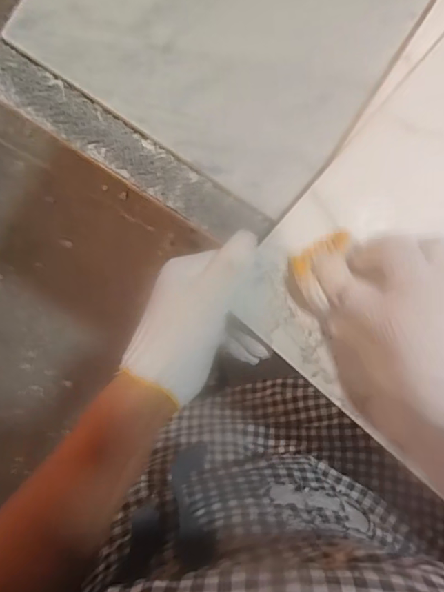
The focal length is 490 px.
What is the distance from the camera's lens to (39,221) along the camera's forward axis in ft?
3.75

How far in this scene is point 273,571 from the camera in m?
0.21

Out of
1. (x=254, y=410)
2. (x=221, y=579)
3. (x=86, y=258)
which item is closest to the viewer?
(x=221, y=579)

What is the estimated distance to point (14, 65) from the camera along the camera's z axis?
15.58 inches

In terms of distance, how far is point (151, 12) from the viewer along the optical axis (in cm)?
38.4

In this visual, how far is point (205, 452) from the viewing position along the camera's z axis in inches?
19.44

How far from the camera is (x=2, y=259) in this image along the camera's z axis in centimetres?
109.8

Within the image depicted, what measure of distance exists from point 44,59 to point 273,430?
1.301ft

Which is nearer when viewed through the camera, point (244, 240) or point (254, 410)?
point (244, 240)

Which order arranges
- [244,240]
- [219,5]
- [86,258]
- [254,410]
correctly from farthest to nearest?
[86,258] → [254,410] → [219,5] → [244,240]

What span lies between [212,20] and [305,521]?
0.38 meters

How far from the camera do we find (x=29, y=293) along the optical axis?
114.8 centimetres

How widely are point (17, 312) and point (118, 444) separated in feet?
3.03

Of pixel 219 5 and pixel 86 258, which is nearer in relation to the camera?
pixel 219 5

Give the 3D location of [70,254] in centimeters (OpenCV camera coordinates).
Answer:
(-35.6, -8.4, 119.5)

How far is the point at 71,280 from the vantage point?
1.21m

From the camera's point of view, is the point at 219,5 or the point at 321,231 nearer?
the point at 321,231

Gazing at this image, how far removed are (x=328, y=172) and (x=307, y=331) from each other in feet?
0.37

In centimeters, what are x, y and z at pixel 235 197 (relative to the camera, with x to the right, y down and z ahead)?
(1.1, -7.2, 39.3)

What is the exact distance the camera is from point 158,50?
15.09 inches

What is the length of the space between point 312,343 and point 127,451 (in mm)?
147

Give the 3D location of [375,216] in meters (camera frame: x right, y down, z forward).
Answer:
(0.106, -0.051, 0.343)
